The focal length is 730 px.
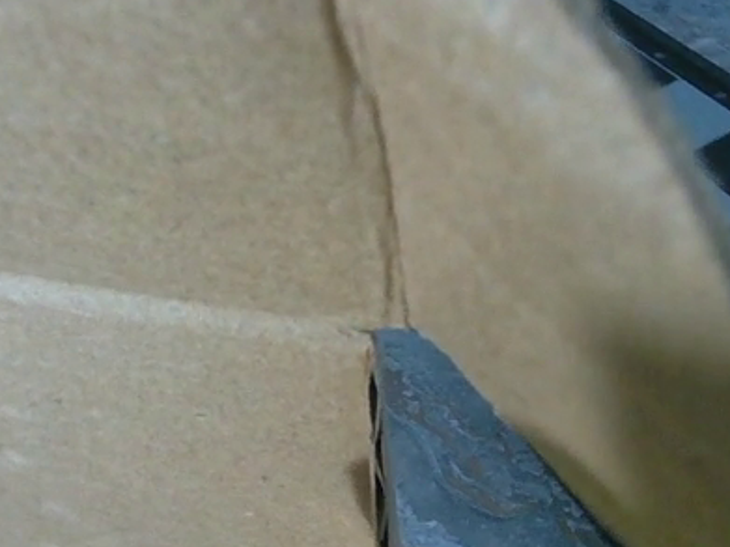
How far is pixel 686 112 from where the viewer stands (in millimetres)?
328

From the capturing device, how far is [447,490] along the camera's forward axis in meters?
0.263

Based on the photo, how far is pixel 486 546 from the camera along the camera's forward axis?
0.249 metres

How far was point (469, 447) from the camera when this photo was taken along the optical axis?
274 millimetres

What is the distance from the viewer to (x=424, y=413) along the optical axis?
0.285m

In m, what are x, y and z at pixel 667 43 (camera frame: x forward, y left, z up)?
(0.360, -0.149, 0.113)

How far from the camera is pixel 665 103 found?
33.3cm

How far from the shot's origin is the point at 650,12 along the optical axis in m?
0.458

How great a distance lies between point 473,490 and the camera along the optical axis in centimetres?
26.3

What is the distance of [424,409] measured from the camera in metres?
0.286
